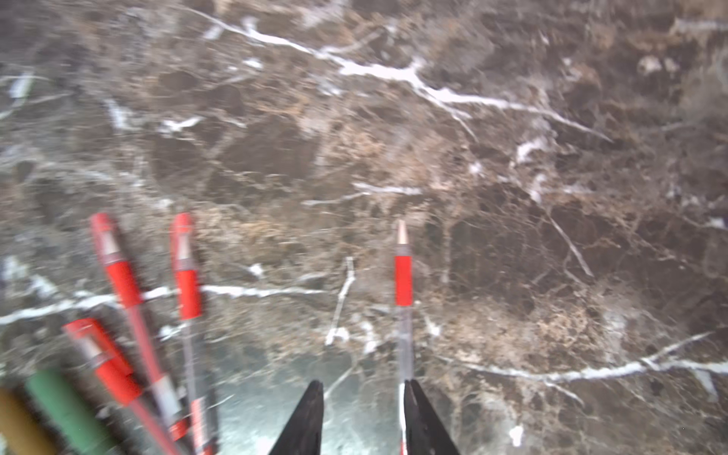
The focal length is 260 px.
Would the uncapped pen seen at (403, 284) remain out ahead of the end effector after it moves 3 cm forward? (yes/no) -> Yes
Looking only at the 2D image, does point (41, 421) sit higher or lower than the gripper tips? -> Lower
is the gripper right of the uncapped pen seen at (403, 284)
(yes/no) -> No
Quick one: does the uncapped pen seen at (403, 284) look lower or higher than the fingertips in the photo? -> Higher
